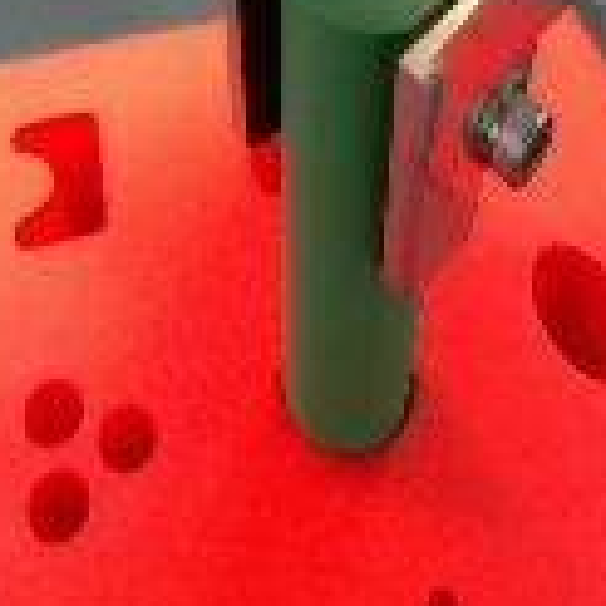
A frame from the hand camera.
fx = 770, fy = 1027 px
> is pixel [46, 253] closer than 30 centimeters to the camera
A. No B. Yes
B
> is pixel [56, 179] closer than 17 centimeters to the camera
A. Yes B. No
B
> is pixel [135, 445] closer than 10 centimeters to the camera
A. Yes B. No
B
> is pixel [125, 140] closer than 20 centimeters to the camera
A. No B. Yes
A
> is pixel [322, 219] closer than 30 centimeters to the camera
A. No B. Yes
B
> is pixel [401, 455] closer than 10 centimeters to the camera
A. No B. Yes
A
